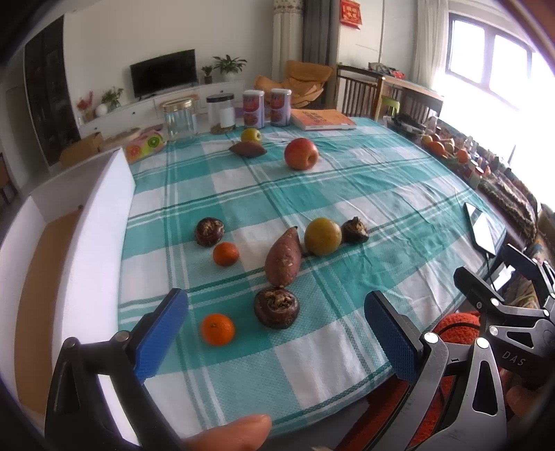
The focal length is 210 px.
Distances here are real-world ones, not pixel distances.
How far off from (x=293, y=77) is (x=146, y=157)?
7.387ft

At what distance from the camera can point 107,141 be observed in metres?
1.876

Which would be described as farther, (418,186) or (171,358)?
(418,186)

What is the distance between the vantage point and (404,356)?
0.062 meters

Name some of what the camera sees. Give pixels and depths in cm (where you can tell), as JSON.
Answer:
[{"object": "small round orange tangerine", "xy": [217, 329], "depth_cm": 18.6}, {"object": "white cardboard box", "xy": [86, 222]}]

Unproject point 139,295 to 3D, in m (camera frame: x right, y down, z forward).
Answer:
(-0.173, 0.084, 0.226)

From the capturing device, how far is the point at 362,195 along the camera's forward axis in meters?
0.377

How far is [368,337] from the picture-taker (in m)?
0.199

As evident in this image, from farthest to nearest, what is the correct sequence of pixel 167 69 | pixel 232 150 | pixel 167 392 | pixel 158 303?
pixel 167 69
pixel 232 150
pixel 158 303
pixel 167 392

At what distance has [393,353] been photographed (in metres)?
0.071

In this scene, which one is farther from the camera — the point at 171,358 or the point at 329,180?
the point at 329,180

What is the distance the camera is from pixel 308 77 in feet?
6.301

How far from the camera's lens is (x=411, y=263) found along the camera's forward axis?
268 millimetres

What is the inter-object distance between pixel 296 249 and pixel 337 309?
0.085 metres

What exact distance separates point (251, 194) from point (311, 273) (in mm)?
179

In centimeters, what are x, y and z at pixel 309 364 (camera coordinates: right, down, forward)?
(3.5, 13.4, 18.2)

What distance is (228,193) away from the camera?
14.49 inches

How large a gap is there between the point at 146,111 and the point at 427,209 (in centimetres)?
289.5
